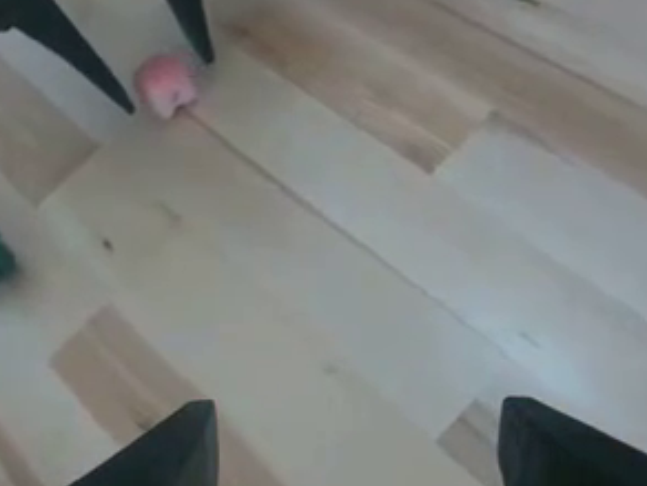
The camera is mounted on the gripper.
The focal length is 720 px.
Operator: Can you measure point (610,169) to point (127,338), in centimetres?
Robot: 22.0 cm.
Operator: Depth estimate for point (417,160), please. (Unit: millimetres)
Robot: 330 mm.
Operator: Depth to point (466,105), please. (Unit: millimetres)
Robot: 339 mm.
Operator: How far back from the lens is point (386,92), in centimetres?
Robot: 35.3 cm.
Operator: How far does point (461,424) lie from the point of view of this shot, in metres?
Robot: 0.269 m.
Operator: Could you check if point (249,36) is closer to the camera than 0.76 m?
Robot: Yes.
